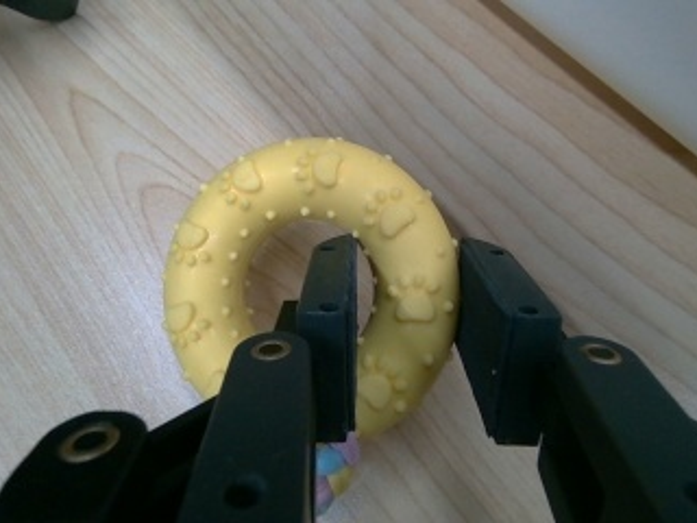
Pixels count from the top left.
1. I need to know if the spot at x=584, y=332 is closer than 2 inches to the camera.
Nope
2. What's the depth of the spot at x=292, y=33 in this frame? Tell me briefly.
It's 6.1 inches away.
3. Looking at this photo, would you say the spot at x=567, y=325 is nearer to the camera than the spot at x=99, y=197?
Yep
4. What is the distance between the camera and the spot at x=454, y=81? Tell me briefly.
5.6 inches or so.
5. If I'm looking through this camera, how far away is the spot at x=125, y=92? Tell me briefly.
That's 6.2 inches.
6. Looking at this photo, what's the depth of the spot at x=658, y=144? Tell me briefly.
It's 5.1 inches away.
